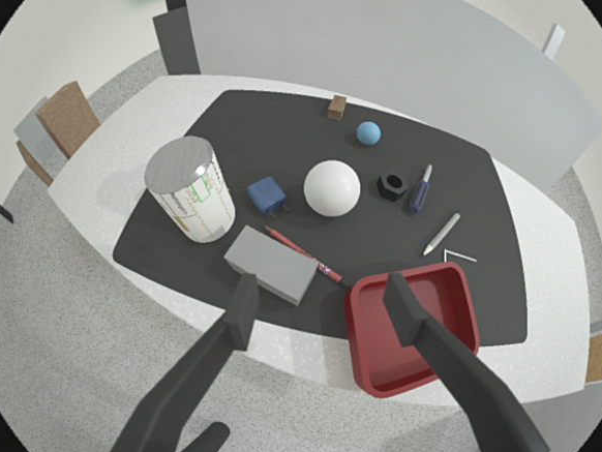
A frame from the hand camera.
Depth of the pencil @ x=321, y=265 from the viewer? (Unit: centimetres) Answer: 24.3 centimetres
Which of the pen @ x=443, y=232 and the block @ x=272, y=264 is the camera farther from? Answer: The pen
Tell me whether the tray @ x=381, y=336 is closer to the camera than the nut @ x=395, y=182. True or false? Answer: True
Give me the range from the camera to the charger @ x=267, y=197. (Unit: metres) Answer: 0.271 metres
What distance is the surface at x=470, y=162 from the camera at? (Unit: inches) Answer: 14.0 inches
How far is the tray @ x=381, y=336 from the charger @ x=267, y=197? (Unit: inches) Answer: 8.3 inches
